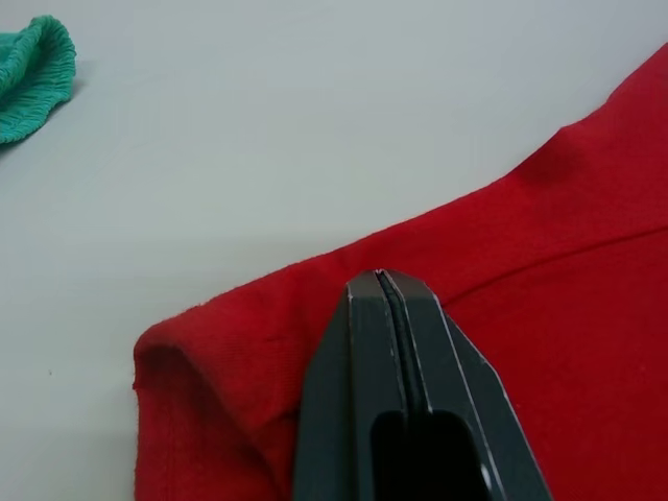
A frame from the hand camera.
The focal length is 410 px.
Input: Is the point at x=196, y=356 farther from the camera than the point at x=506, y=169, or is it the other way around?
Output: the point at x=506, y=169
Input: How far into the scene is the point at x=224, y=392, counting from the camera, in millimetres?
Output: 76 mm
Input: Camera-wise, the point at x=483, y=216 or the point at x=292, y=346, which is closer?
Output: the point at x=292, y=346
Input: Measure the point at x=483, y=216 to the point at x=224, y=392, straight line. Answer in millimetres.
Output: 82 mm
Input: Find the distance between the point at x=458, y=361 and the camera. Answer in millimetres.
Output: 62 mm
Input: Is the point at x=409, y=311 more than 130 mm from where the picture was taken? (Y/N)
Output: N
